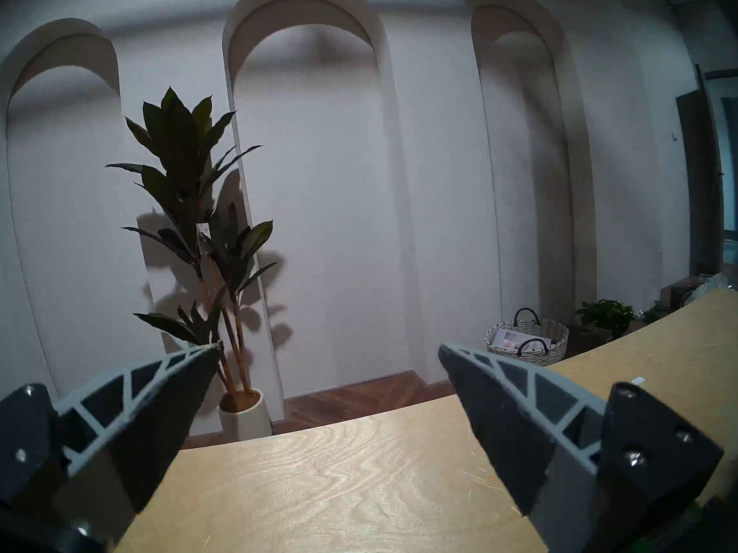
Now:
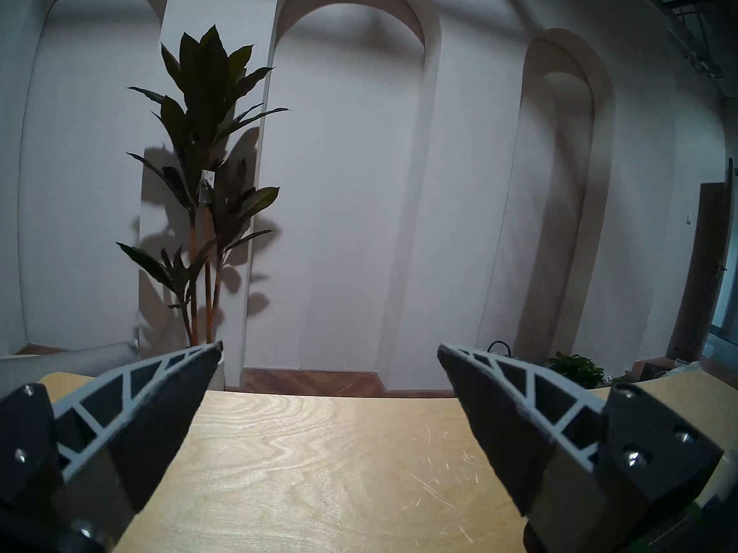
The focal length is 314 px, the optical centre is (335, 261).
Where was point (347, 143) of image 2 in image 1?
[325, 159]
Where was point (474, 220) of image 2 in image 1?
[466, 199]
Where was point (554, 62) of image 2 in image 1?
[501, 25]
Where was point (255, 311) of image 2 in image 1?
[281, 342]
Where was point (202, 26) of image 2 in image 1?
[159, 91]
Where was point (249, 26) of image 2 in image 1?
[203, 77]
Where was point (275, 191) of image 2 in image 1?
[269, 224]
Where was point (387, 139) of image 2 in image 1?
[362, 145]
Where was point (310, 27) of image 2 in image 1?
[260, 61]
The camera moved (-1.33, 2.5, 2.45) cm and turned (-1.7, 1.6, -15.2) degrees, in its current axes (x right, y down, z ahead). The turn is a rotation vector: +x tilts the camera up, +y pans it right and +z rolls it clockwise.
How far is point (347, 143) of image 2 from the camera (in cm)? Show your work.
Match in image 1: (325, 159)
Lens distortion: small
With the camera's turn undone = (325, 159) rotated by (1.7, -1.6, 15.2) degrees = (345, 148)
Shift in y = 148 - 143 = 5 px, too small to triangulate
Depth: about 162.0 cm
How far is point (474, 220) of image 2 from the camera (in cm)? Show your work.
Match in image 1: (466, 199)
Lens distortion: small
With the camera's turn undone = (466, 199) rotated by (1.7, -1.6, 15.2) degrees = (469, 225)
Shift in x = 469 - 474 = -5 px, too small to triangulate
Depth: about 161.4 cm
